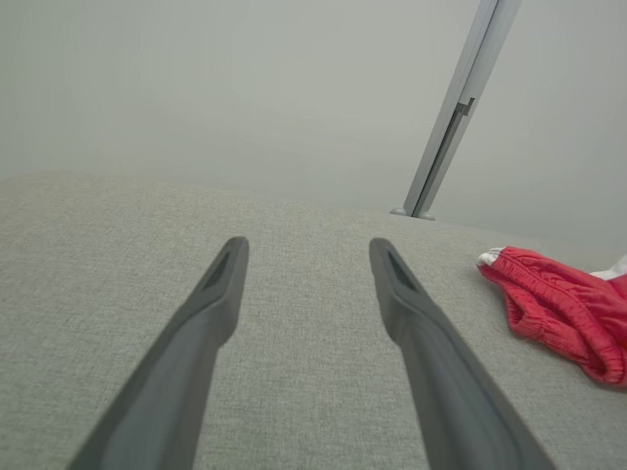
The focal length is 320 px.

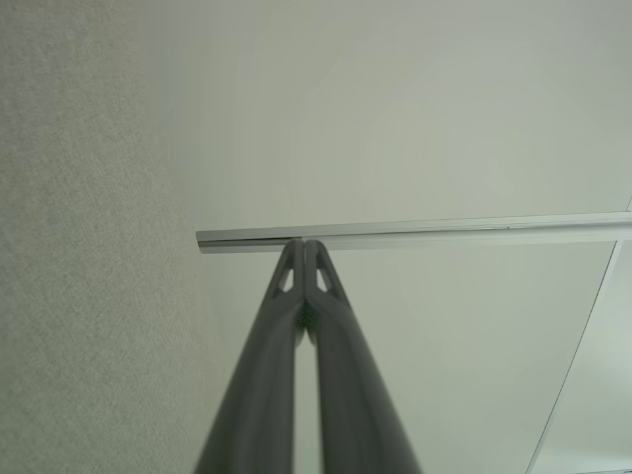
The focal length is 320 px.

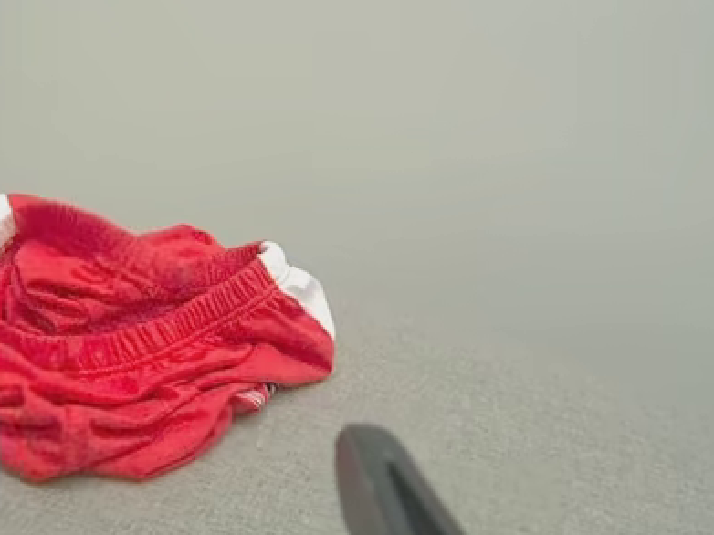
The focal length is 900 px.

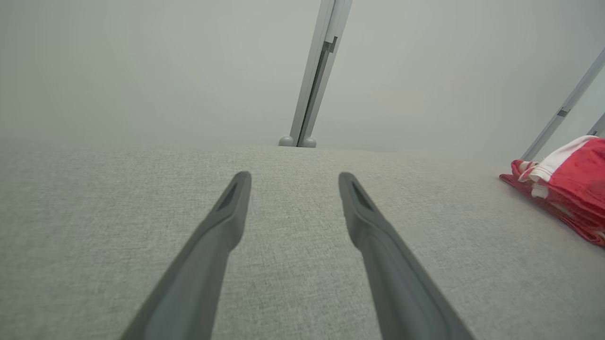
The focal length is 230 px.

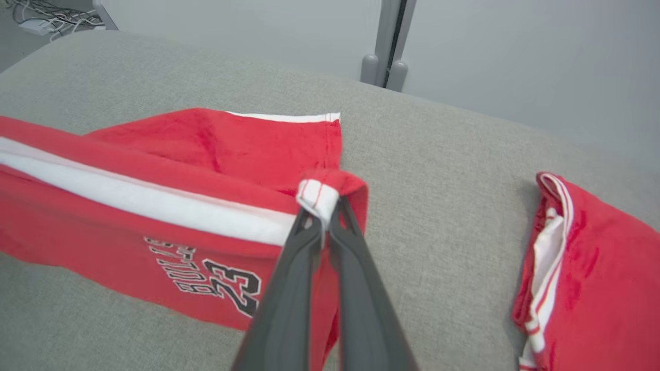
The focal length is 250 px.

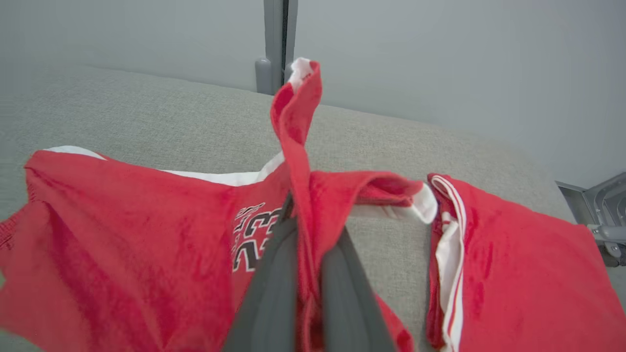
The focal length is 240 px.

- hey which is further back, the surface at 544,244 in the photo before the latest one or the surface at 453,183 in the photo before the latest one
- the surface at 453,183 in the photo before the latest one
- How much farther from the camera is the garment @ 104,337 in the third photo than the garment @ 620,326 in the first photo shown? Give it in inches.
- 5.2 in
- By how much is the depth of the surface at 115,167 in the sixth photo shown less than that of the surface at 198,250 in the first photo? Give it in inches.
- 3.7 in
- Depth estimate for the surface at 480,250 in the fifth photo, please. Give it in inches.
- approximately 8.7 in
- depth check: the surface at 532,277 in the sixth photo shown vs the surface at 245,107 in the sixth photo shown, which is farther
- the surface at 245,107 in the sixth photo shown
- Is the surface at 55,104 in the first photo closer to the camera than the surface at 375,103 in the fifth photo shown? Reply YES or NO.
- NO
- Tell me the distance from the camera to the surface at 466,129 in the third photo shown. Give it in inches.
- approximately 31.7 in
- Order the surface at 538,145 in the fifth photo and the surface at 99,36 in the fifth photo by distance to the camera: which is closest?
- the surface at 538,145 in the fifth photo
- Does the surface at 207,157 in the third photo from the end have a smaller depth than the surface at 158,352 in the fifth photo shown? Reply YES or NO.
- NO
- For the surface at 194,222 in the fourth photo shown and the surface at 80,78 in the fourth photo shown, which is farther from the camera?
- the surface at 80,78 in the fourth photo shown
